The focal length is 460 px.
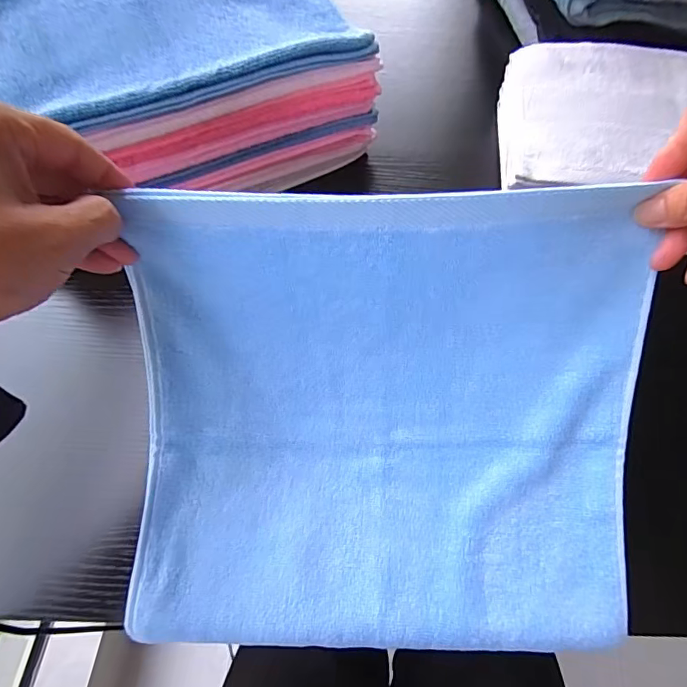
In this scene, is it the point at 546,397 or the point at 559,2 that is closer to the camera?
the point at 546,397

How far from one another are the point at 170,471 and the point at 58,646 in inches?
28.97

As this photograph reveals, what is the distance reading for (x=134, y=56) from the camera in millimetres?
396

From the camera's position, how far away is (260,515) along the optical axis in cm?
32.4

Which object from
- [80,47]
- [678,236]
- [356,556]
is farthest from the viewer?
[80,47]

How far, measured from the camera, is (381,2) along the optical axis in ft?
2.196

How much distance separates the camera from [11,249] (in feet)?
0.677

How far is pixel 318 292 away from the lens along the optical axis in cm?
31.5

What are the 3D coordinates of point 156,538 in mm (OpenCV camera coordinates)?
(-126, 136, 313)

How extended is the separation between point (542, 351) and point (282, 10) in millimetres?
373

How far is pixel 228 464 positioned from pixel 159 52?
32.4 centimetres

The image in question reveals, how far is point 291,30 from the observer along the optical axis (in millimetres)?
425

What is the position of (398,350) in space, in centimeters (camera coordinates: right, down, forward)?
(4.1, 0.8, 32.5)

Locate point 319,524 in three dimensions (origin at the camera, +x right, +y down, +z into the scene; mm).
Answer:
(-16, 132, 320)

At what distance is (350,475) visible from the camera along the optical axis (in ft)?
1.095

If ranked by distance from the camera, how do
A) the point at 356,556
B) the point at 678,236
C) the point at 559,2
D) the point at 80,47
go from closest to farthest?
the point at 678,236
the point at 356,556
the point at 80,47
the point at 559,2

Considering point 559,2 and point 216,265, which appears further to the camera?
point 559,2

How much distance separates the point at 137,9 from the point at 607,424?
483mm

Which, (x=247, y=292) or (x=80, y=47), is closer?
(x=247, y=292)

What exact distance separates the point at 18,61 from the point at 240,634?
457 mm

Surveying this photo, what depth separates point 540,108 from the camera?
0.449 meters

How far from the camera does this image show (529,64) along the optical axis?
475mm

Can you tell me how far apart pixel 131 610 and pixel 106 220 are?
0.240 m
